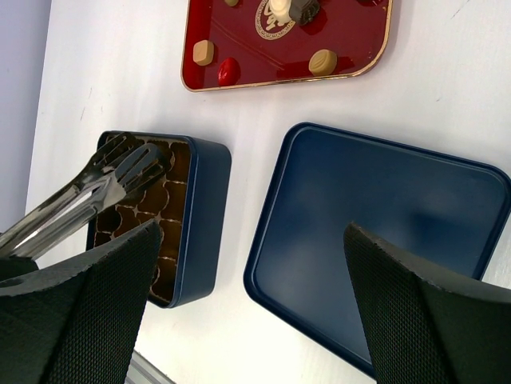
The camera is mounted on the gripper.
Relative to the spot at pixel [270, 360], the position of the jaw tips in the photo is higher.
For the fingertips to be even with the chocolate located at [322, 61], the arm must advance 18.5 cm.
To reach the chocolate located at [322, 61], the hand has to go right.
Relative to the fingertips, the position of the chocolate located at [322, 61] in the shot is higher.
